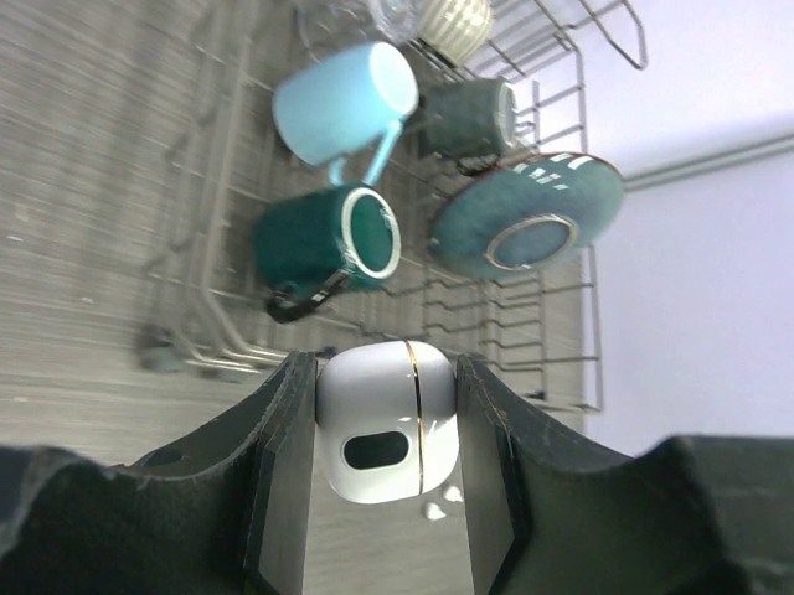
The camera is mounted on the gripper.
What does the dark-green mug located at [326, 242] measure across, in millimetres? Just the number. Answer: 79
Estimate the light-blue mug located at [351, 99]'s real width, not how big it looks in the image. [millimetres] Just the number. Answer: 120
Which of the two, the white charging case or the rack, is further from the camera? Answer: rack
